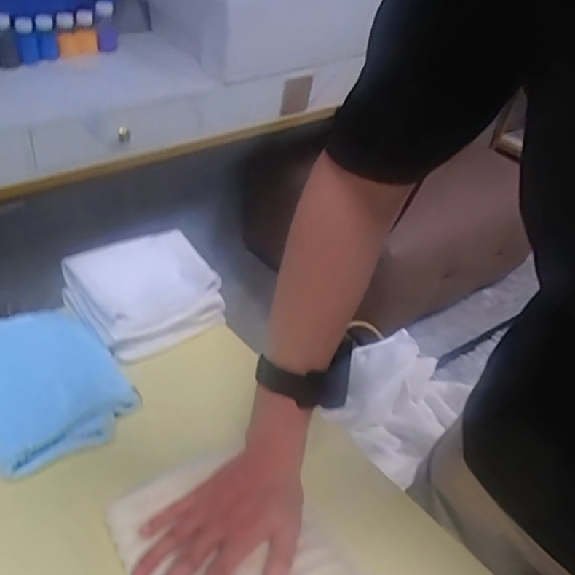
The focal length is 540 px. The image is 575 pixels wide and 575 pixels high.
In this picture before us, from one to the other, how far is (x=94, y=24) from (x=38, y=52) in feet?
0.50

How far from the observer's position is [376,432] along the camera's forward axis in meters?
0.97

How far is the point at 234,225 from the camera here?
85.71 inches

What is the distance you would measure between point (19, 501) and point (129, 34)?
4.010 ft

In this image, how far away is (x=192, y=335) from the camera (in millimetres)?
705

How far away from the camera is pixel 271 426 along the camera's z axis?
47.3 centimetres

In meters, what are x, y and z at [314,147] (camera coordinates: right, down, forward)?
(0.097, -0.552, 2.338)

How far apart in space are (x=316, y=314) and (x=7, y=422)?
345 millimetres

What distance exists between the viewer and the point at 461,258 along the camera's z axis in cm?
186.1

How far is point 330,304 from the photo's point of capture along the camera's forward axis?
45.1cm

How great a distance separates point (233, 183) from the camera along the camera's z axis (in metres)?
2.16

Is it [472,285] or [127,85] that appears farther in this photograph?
[472,285]

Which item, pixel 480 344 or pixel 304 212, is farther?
pixel 480 344

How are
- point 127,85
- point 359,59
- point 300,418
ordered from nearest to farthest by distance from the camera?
point 300,418 → point 127,85 → point 359,59

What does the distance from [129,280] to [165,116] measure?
27.09 inches

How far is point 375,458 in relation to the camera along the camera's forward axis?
0.92 meters

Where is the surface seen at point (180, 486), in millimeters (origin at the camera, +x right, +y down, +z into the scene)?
(-99, 187, 480)

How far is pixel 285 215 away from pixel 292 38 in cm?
86.6

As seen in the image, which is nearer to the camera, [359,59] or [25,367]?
[25,367]

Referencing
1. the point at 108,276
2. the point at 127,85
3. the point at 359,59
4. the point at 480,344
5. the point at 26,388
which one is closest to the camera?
the point at 26,388

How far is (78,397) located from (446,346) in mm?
1568

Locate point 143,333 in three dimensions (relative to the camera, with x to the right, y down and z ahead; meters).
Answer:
(-0.179, 0.058, 0.655)

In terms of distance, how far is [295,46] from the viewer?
1.49m
